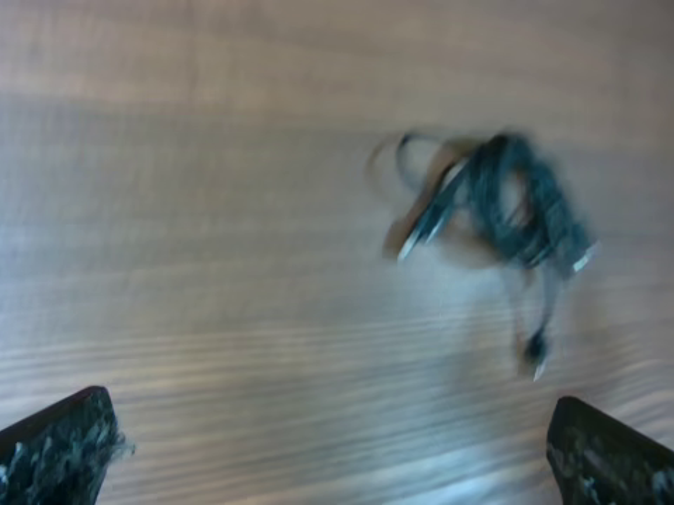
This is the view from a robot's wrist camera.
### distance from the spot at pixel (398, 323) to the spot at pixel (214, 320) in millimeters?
approx. 117 millimeters

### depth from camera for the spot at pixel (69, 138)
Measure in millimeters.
approx. 226 millimeters

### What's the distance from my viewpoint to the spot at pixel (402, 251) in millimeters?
approx. 301 millimeters

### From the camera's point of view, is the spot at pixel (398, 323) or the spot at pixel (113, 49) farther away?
the spot at pixel (398, 323)

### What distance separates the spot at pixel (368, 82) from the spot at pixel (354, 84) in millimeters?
approx. 11 millimeters

